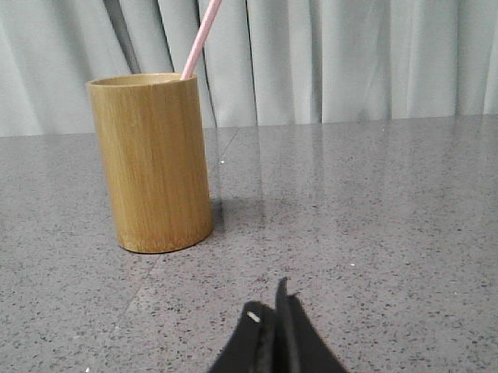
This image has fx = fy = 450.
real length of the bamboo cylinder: 150 mm.
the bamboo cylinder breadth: 76 mm.
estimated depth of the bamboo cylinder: 331 mm.
